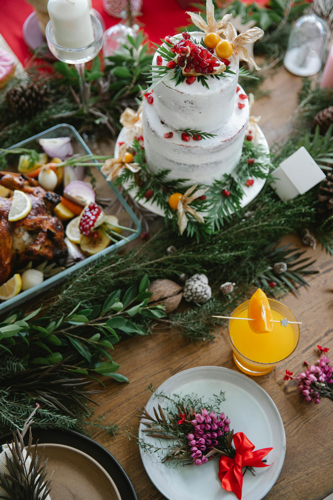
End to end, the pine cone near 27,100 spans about 8.4cm.
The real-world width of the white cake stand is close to 24.1cm.
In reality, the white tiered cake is 15.9cm wide.
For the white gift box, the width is 6.7cm.
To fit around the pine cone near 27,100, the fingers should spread 5.8cm.
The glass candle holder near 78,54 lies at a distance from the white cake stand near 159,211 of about 30.7cm.
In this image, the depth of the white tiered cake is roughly 73.9cm.
